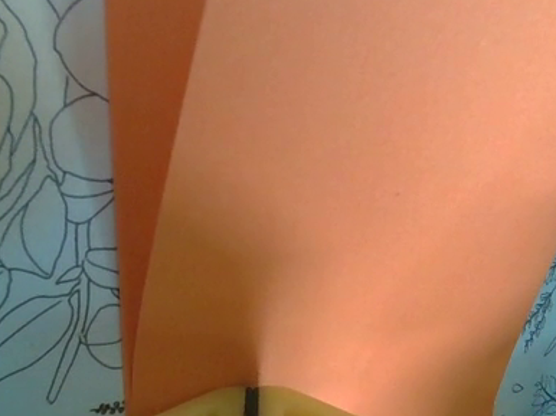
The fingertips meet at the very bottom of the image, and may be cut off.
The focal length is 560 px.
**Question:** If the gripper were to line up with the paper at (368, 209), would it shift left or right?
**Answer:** Right

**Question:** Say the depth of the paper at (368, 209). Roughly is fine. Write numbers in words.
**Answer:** Four inches

